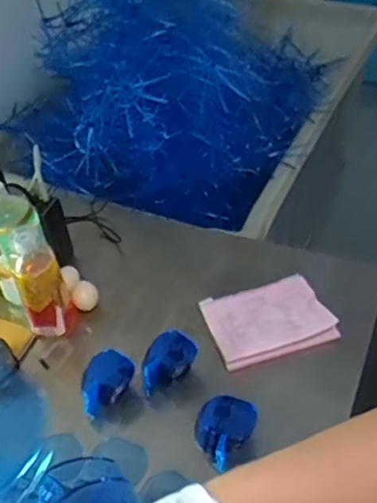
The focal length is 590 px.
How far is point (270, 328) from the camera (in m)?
0.887
